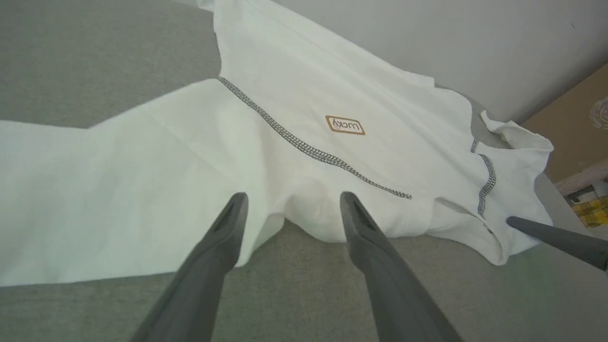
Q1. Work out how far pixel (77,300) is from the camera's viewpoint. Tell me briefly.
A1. The camera sees pixel (77,300) at a depth of 107 mm.

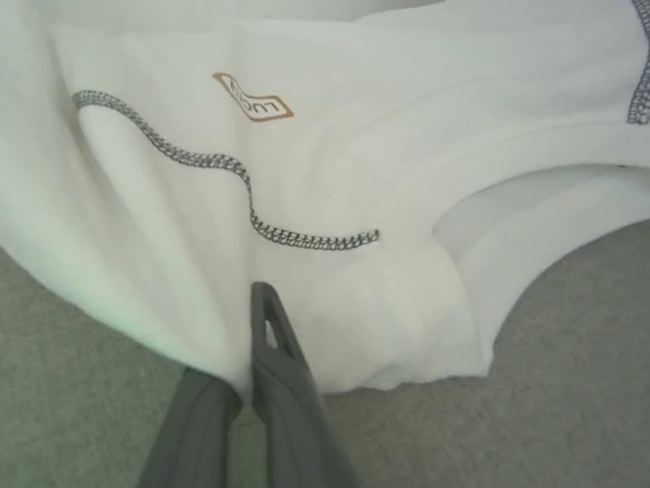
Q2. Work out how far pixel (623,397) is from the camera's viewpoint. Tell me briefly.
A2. The camera sees pixel (623,397) at a depth of 156 mm.

